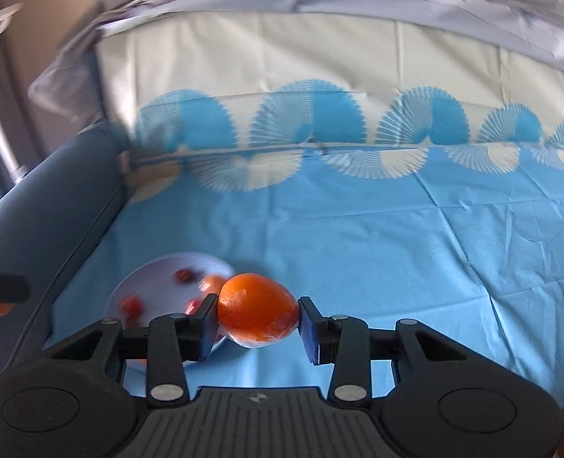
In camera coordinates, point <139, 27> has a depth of 56.7 cm.
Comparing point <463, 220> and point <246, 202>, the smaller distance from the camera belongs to point <463, 220>.
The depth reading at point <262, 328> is 12.3 cm.
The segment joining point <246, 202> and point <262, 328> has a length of 49.2 cm.
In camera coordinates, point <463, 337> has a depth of 32.3 cm.
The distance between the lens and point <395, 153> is 68.4 cm.
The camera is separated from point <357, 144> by 71.1 cm.
